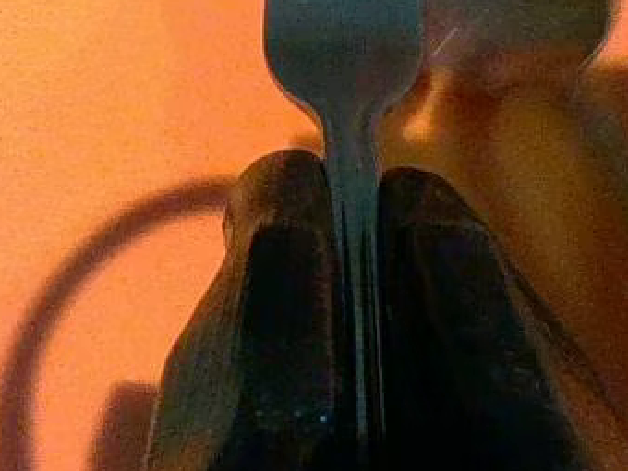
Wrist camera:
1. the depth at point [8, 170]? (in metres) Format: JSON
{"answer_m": 0.13}
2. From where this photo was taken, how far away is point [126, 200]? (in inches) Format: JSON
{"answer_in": 5}
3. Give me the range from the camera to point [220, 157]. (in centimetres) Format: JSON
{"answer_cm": 13}
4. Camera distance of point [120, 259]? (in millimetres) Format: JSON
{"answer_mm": 124}
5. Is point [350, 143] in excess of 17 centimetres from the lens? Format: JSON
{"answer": false}
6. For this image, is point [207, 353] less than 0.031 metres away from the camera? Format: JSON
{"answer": false}
